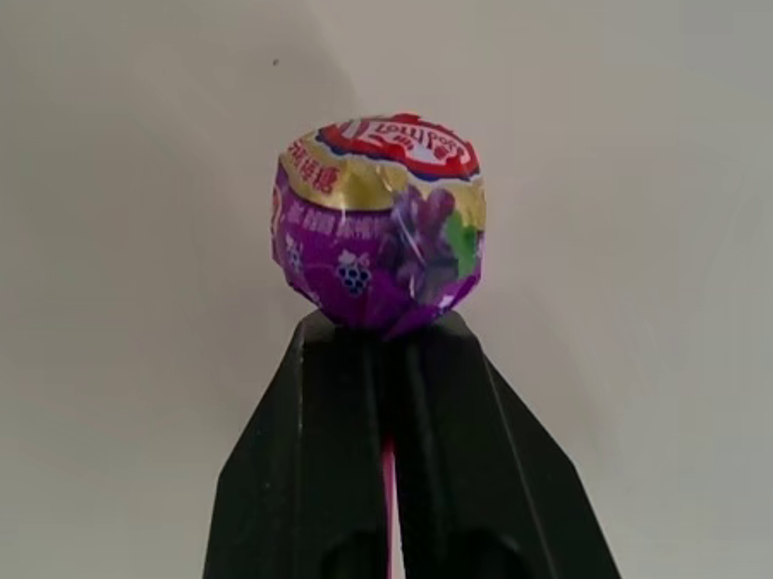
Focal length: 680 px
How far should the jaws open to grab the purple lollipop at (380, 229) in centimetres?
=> ~2.6 centimeters.
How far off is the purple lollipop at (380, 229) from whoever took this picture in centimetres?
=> ~7.6 centimeters.
